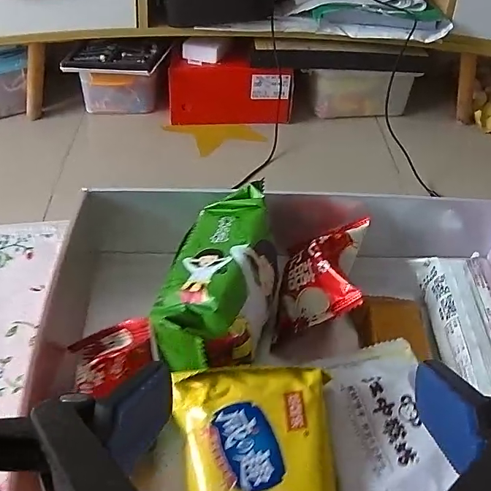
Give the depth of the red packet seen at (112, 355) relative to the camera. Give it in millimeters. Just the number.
207
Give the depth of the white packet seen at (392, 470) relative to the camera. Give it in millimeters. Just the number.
198
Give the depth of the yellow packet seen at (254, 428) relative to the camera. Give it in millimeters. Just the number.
187
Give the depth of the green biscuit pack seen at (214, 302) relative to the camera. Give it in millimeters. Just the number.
210
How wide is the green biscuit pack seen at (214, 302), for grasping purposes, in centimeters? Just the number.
4.7
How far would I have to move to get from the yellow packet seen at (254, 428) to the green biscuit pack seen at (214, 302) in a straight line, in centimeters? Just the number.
5.2
